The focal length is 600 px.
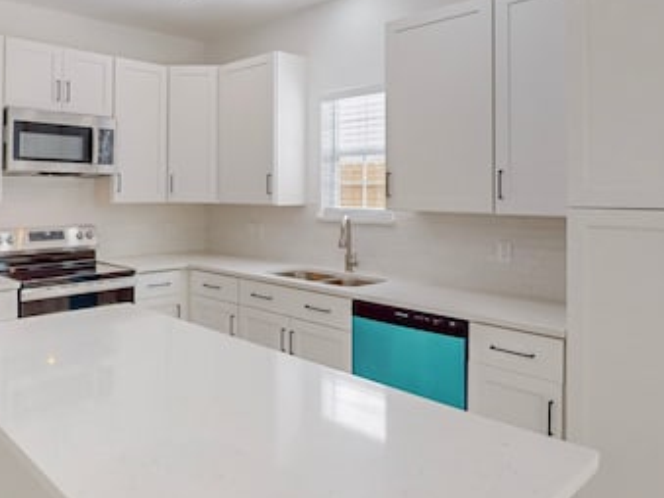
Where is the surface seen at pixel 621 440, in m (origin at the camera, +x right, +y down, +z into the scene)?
(1.06, 0.69, 2.41)

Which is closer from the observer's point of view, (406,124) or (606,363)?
(606,363)

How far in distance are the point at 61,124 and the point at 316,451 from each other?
3298 mm

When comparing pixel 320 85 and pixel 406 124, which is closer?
pixel 406 124

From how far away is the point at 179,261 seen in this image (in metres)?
4.40

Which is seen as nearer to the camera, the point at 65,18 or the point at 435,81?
the point at 435,81

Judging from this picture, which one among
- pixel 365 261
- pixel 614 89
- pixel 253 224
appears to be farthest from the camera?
pixel 253 224

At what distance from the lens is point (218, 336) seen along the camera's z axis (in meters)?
2.13

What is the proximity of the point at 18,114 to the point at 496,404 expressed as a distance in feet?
10.4

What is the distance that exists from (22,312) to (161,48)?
2.48 meters

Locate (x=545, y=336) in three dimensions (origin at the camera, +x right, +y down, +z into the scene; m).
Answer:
(0.86, 0.34, 2.58)

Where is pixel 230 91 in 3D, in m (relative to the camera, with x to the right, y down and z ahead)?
(-0.78, -1.20, 4.39)

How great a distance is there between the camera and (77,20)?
420 cm

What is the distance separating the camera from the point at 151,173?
14.4ft

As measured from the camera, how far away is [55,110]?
379 cm

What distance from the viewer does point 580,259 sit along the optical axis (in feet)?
8.02

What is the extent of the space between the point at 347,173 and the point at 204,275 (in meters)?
1.24

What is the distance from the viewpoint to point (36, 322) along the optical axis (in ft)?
7.47

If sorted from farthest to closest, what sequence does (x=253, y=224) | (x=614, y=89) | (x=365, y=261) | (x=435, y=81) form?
(x=253, y=224) > (x=365, y=261) > (x=435, y=81) > (x=614, y=89)

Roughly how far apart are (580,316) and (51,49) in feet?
11.4

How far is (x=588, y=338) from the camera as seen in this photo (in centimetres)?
245

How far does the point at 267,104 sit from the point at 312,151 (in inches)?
18.4

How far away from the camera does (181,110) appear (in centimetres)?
446
